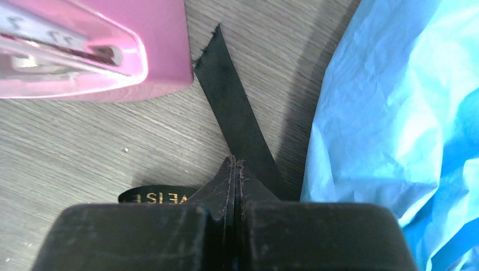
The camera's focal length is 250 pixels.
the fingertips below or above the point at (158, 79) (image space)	below
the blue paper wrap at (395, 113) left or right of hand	right
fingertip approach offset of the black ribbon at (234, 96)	4.3 centimetres
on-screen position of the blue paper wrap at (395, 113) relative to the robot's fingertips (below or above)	above
